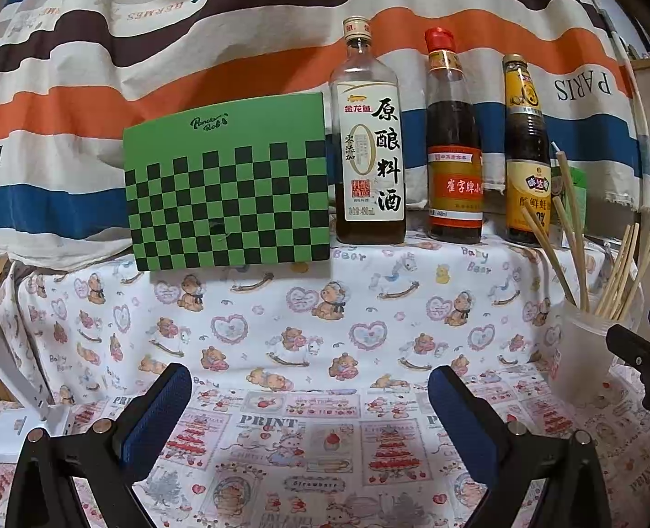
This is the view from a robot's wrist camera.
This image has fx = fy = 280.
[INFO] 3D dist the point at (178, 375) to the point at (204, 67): 304 mm
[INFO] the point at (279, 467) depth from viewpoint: 173 mm
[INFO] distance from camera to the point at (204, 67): 230 mm
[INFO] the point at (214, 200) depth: 202 mm
